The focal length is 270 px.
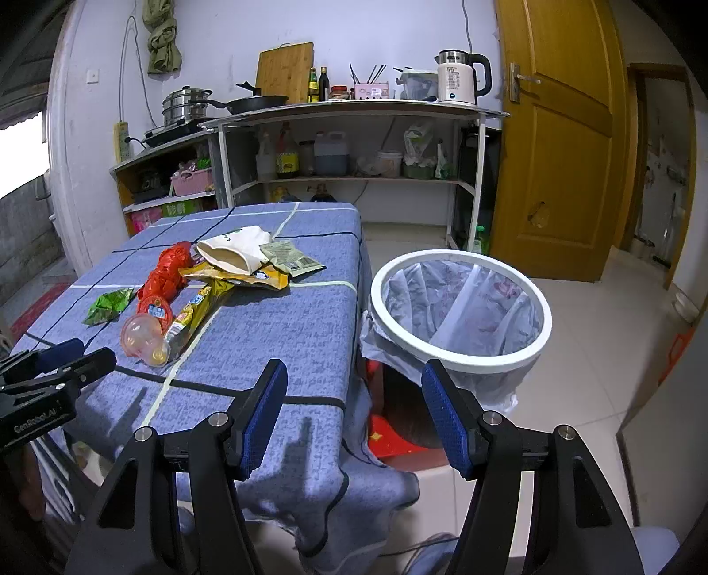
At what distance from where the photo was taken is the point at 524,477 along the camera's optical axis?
0.415m

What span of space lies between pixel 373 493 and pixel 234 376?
0.136 m

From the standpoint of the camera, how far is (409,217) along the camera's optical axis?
1.422 m

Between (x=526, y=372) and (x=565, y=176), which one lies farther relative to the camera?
(x=565, y=176)

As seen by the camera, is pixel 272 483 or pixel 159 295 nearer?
pixel 272 483

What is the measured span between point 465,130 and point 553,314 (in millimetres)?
940

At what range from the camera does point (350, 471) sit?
0.487ft

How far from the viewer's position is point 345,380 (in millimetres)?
202

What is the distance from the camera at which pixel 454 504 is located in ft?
1.342

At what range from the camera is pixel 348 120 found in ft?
3.741

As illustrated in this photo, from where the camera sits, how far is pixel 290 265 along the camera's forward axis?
1.041 feet

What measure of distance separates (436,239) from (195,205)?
4.162 feet

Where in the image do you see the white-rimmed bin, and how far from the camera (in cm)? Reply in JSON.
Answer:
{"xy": [460, 305], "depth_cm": 41.9}

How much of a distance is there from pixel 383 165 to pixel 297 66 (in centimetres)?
69.4

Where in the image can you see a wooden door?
[562,133]

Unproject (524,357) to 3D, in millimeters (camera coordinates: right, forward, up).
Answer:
(172, 229, -60)

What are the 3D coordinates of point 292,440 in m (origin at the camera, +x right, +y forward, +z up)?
(-0.038, 0.151, -0.090)

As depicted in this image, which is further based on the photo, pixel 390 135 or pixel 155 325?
pixel 390 135

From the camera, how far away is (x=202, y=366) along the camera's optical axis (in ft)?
0.658
